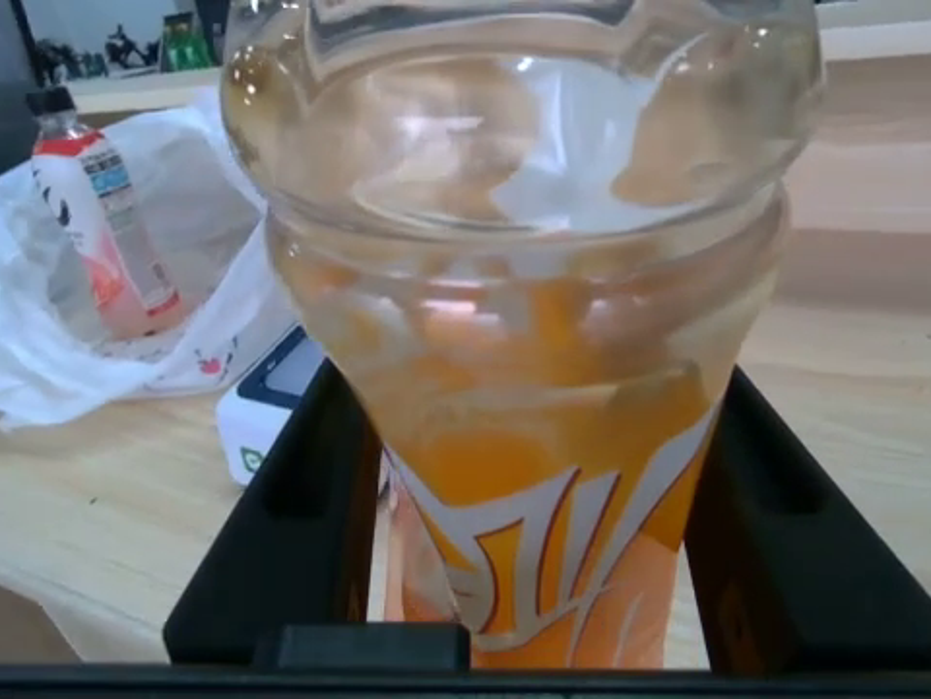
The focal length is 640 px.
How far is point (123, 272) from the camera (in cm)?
54.5
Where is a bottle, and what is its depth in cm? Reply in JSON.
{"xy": [78, 164], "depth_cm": 49.9}
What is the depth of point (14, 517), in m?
0.41
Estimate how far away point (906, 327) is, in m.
0.41
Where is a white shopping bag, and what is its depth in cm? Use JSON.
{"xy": [47, 369], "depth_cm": 48.7}
